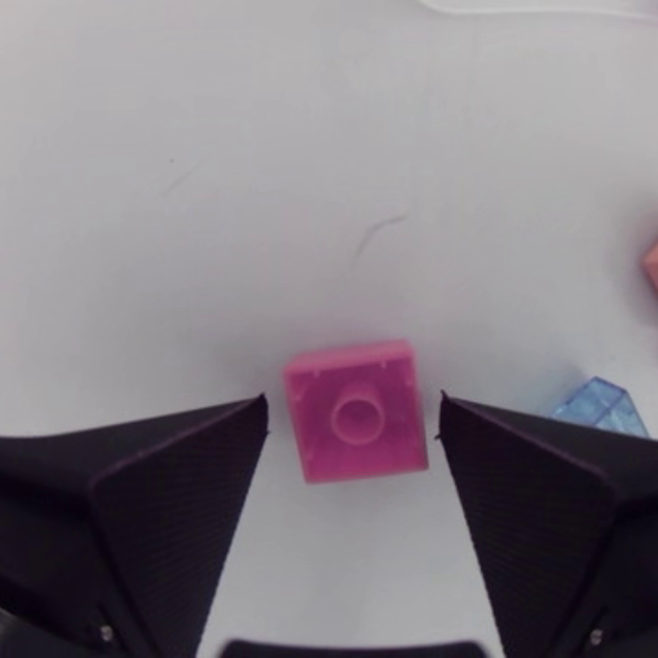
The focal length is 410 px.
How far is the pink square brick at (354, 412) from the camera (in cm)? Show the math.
Physical size ~ 3.1 cm
Endpoints: (293, 421), (418, 403)
Apparent size = sqrt((418 - 293)**2 + (421 - 403)**2) = 126 px
Distance = focal length * physical size / apparent size = 410 * 3.1 / 126 = 10.1 cm
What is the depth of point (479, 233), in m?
0.115
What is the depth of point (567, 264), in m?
0.114
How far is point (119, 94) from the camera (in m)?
0.116
